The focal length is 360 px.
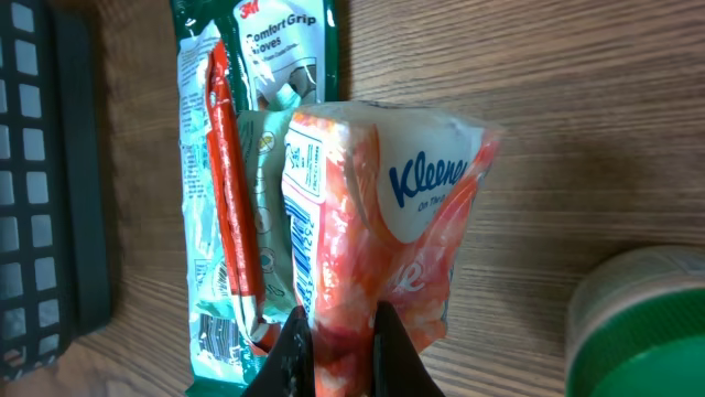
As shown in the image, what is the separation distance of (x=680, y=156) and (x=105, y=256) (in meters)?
0.419

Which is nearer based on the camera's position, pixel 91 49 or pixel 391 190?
pixel 391 190

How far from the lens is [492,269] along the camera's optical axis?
0.525 ft

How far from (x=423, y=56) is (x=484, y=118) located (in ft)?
0.141

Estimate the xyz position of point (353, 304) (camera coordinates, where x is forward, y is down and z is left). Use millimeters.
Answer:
(74, 22, 0)

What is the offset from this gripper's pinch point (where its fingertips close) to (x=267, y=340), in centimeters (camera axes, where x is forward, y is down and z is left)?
(7.2, 3.2, 3.9)

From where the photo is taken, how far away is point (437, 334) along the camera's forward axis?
0.381 ft

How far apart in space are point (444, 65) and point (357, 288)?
0.427 ft

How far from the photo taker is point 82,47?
33.5 cm

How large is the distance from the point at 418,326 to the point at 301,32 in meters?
0.159

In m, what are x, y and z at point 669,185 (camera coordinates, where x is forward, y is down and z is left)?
(0.127, -0.005, -0.113)

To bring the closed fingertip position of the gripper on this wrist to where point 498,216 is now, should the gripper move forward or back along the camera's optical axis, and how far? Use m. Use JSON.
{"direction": "forward", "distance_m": 0.062}

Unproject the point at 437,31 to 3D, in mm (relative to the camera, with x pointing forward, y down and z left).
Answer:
(168, -79, -40)

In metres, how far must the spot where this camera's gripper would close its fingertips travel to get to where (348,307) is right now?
0.024

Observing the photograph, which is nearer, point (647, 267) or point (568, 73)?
point (647, 267)

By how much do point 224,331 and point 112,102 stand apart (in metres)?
0.243

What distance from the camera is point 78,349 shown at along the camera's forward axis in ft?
1.293

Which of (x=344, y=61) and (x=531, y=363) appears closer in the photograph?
(x=531, y=363)

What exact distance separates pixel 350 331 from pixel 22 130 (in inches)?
13.95

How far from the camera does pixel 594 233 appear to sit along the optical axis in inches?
5.49

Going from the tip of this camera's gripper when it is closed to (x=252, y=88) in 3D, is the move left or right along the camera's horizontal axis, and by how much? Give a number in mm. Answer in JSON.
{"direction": "left", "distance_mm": 59}

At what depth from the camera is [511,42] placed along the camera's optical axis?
0.497 ft

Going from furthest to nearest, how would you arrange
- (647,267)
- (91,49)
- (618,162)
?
(91,49)
(618,162)
(647,267)

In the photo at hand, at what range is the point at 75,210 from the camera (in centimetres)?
32.0

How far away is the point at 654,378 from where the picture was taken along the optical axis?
0.221 ft

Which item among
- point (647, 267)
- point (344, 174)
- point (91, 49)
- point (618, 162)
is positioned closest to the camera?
point (344, 174)

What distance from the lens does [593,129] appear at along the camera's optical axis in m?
0.138
